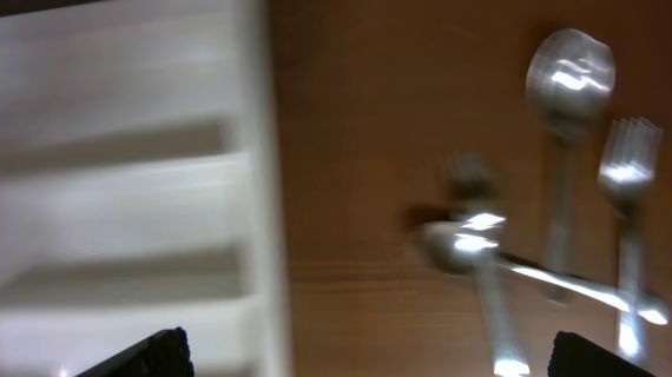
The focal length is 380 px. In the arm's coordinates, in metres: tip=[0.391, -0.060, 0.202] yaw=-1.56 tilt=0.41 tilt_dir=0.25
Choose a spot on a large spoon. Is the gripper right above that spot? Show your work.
Large spoon: at (566, 81)
Spot straight below the gripper: (393, 246)
Error right in the picture: about 0.128 m
Error up in the picture: about 0.126 m
Picture right, in the arm's axes = (cos(yaw), sin(yaw)) = (cos(-1.56), sin(-1.56)) = (0.011, -1.000)
Picture up, in the arm's axes = (-sin(yaw), cos(yaw)) = (1.000, 0.011)
Move = error right * picture right + error up * picture up = 0.128 * (0.011, -1.000) + 0.126 * (1.000, 0.011) = (0.127, -0.127) m
New position = tip + move = (0.391, -0.060) + (0.127, -0.127) = (0.518, -0.187) m
Length of the move = sqrt(0.127^2 + (-0.127)^2) = 0.180 m
Lined up (within 0.02 m)? 0.180 >= 0.02, so no
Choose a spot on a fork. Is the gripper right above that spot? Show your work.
Fork: at (626, 177)
Spot straight below the gripper: (393, 246)
Error right in the picture: about 0.173 m
Error up in the picture: about 0.055 m
Picture right, in the arm's axes = (cos(yaw), sin(yaw)) = (cos(-1.56), sin(-1.56)) = (0.011, -1.000)
Picture up, in the arm's axes = (-sin(yaw), cos(yaw)) = (1.000, 0.011)
Move = error right * picture right + error up * picture up = 0.173 * (0.011, -1.000) + 0.055 * (1.000, 0.011) = (0.057, -0.172) m
New position = tip + move = (0.391, -0.060) + (0.057, -0.172) = (0.448, -0.232) m
Length of the move = sqrt(0.057^2 + (-0.172)^2) = 0.181 m
Lined up (within 0.02 m)? 0.181 >= 0.02, so no
